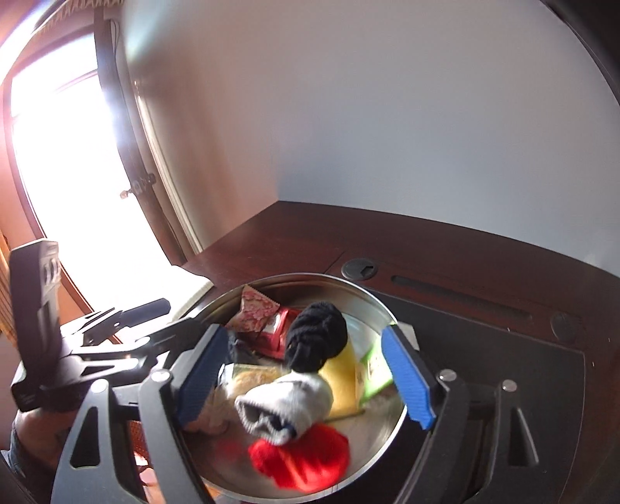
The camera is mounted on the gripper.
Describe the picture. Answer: A gripper with blue-padded fingers is over a round metal bowl of mixed soft items and packets on a dark desk, with a bright window or glass door to the left.
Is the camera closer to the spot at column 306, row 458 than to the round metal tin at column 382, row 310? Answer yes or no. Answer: Yes
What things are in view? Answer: A metal bowl, rolled-up socks, a red soft item, colorful packets, a dark desk, a gripper, a hand, a wall and a bright window or door.
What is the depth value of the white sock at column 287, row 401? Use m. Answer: 0.144
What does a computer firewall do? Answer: Filters network traffic
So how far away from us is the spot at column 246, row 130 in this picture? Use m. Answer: 0.650
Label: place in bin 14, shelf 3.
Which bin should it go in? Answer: It should go in bin 14.
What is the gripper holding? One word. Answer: Nothing
